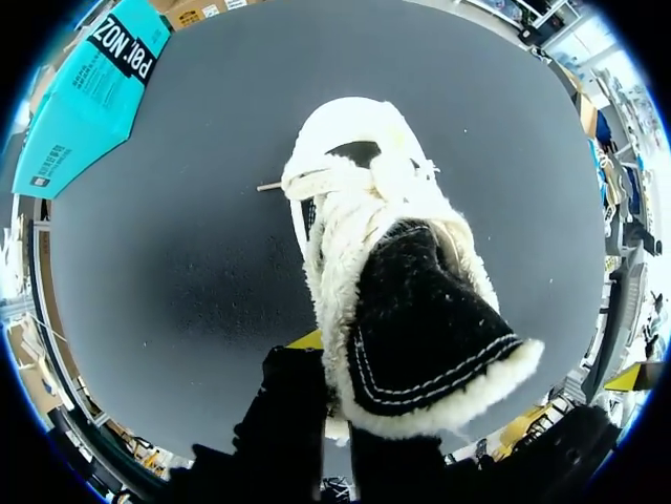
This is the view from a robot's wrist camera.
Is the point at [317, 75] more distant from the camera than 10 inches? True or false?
False
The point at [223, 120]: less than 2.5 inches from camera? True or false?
False
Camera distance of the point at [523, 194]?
Roughly 7.0 inches
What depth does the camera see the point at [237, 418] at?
Roughly 6.5 inches
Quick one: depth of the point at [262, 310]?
Roughly 6.5 inches
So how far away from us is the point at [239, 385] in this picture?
Roughly 6.5 inches
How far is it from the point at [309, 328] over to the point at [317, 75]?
Roughly 9.0 inches
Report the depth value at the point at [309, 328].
Roughly 6.6 inches
